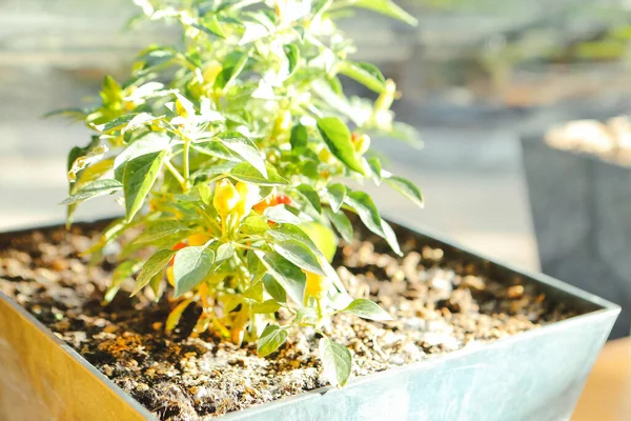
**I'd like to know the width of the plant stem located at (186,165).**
It's about 0.3 cm across.

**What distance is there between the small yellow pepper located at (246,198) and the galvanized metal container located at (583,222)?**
Straight line: 89.4 cm.

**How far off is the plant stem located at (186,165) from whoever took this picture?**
Looks like 78.6 cm.

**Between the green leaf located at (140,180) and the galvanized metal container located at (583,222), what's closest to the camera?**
Pretty sure it's the green leaf.

